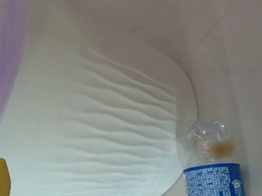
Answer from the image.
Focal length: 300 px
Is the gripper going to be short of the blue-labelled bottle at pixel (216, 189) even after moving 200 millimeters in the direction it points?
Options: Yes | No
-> No
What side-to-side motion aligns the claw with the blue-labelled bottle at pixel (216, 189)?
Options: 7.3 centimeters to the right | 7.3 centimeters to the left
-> 7.3 centimeters to the right
